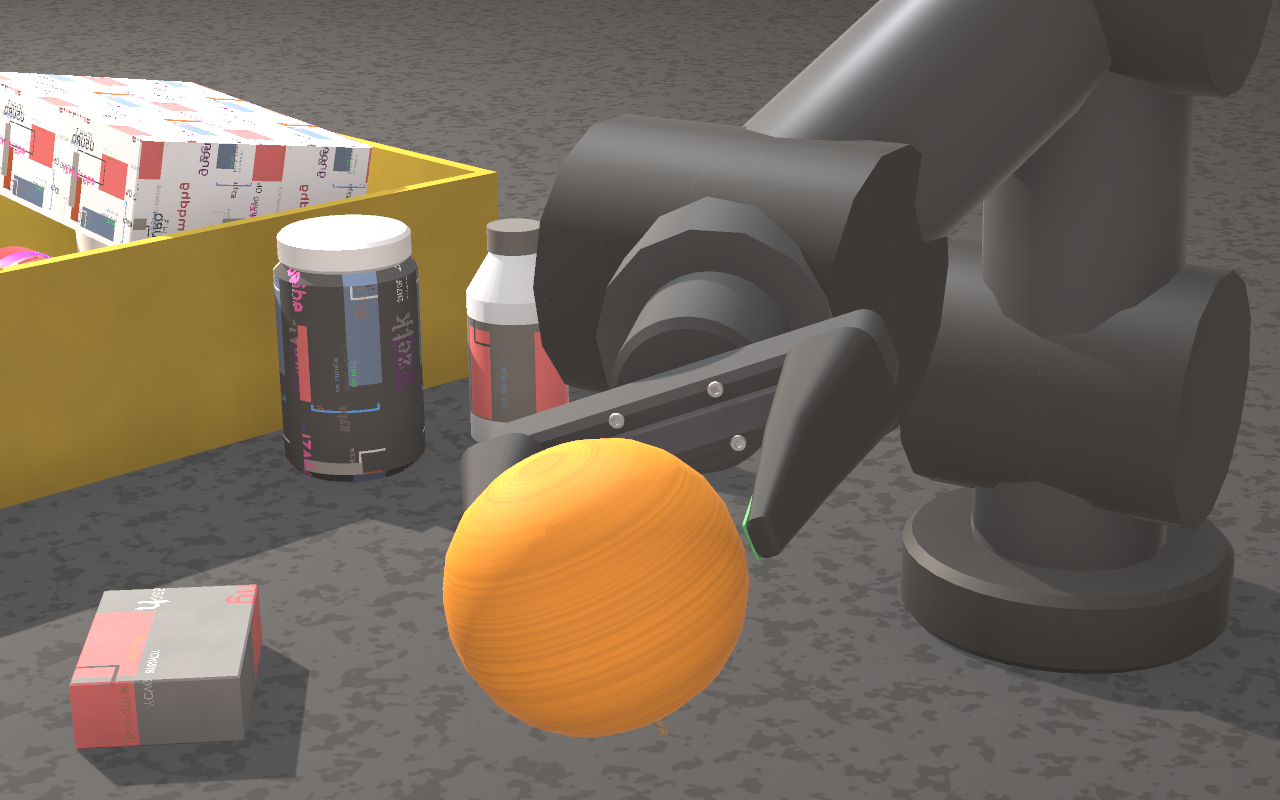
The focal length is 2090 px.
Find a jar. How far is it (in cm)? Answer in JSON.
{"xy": [349, 347], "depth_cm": 105.1}
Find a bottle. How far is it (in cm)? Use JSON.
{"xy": [508, 333], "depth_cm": 110.4}
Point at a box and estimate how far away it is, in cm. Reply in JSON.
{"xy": [161, 156], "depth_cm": 109.6}
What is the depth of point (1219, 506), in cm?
104.0
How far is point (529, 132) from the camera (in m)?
1.93
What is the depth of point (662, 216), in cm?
74.1
